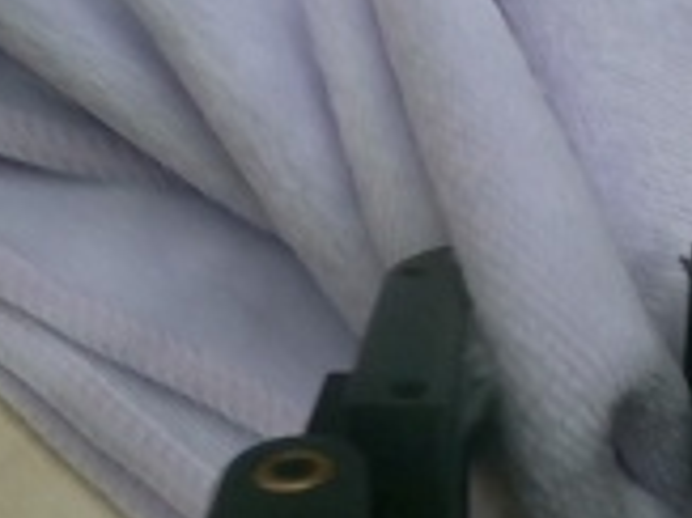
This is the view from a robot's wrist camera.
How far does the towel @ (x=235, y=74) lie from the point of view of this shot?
11.7 cm

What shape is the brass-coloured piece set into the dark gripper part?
It is a round ring with a hole in the middle.

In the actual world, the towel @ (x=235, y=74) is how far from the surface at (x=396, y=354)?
5.0 cm

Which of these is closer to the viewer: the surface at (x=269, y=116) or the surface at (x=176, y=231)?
the surface at (x=269, y=116)

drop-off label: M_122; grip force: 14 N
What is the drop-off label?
The drop-off label is M_122.

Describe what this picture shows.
A dark gripper finger with a brass-coloured ring on it is pressed against a pale lavender cloth lying in folds, with a bit of a yellowish surface at the lower left.

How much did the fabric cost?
Can't tell from the photo.

